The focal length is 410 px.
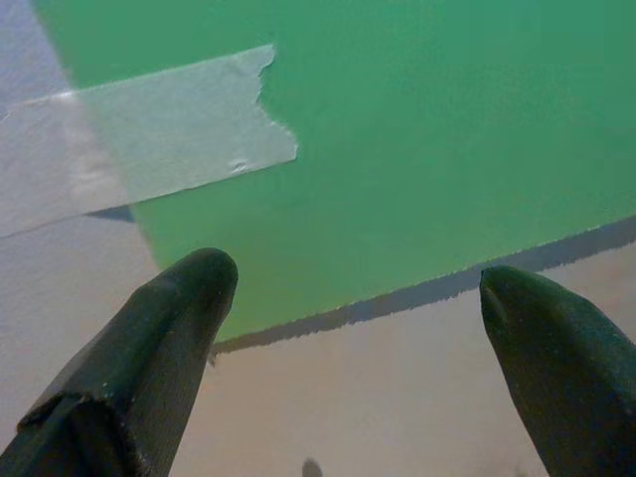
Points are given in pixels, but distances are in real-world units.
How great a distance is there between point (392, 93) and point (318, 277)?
8.9cm

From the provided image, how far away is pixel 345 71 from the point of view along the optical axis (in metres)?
0.14

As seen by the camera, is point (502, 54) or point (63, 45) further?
point (502, 54)

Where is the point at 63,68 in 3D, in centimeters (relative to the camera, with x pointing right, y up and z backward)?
(-7.8, 5.1, -12.1)

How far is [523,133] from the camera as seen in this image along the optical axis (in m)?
0.18

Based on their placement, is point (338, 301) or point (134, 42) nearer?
point (134, 42)

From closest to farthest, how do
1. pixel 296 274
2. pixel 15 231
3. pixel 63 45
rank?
pixel 63 45, pixel 15 231, pixel 296 274

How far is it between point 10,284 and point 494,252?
0.23 metres

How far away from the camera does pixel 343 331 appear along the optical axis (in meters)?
0.24

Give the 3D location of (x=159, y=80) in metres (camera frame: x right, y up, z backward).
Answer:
(-0.051, 0.049, -0.127)

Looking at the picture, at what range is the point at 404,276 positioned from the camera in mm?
213

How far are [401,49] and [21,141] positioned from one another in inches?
5.21

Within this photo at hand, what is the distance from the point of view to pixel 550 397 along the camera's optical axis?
73 millimetres

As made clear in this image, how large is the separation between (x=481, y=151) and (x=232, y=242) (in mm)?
117

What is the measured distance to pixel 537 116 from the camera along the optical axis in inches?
7.12

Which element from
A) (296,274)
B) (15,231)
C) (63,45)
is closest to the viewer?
(63,45)

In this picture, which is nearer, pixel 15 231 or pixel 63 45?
pixel 63 45

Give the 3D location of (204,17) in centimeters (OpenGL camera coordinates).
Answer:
(-3.5, 6.6, -12.1)

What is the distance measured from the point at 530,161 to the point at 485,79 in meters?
0.05

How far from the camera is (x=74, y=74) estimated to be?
0.12 meters

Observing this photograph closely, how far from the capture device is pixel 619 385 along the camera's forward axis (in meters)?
0.06

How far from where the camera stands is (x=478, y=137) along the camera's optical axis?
0.581 feet

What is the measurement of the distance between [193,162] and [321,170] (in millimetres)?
49
